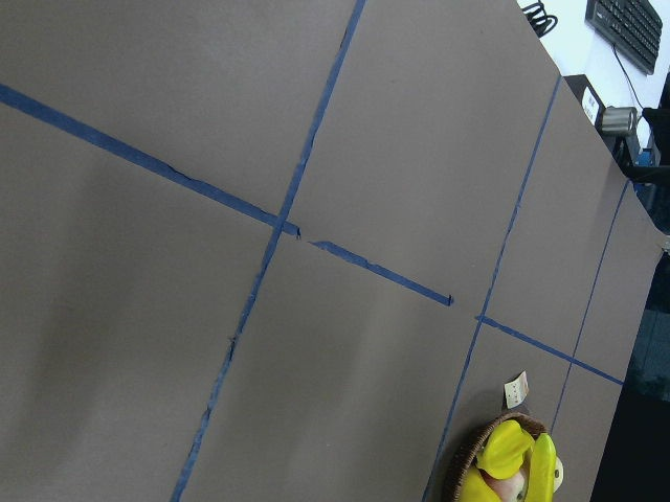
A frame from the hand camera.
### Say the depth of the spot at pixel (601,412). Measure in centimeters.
117.2

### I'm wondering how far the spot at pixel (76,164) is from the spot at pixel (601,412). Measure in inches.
49.5

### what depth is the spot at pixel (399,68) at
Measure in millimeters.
510

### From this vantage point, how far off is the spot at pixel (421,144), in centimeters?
55.3

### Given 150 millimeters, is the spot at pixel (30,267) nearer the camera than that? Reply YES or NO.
NO

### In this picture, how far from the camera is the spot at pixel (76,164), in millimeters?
318

